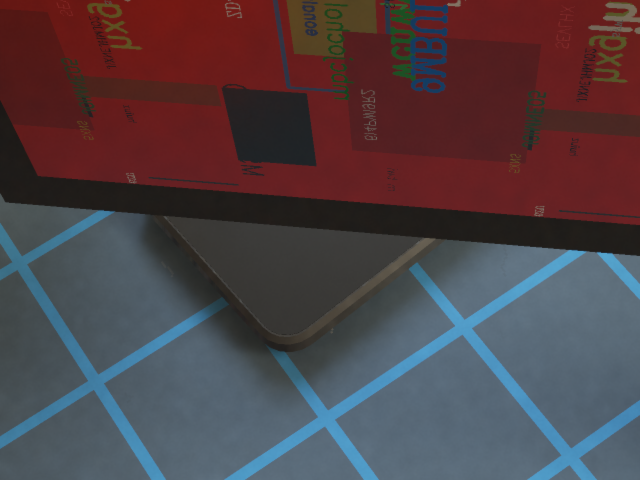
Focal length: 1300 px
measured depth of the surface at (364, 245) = 35.5 centimetres.
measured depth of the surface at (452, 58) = 17.2 centimetres.
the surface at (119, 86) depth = 18.8 centimetres.
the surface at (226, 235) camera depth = 36.0 centimetres.
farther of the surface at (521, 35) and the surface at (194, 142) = The surface at (194, 142).
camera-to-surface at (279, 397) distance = 34.4 centimetres.
